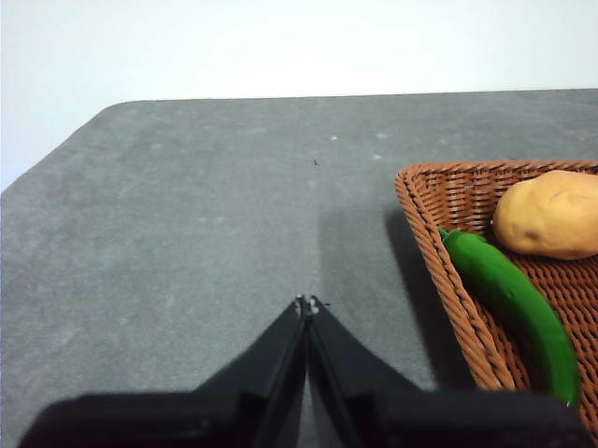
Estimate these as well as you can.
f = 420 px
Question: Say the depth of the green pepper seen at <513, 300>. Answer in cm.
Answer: 25.3 cm

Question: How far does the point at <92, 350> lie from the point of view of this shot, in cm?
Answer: 27.6 cm

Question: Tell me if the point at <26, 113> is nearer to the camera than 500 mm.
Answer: no

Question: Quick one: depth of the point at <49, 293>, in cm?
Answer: 32.3 cm

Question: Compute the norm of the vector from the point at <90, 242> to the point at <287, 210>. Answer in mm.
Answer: 181 mm

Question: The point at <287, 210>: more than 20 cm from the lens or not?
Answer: yes

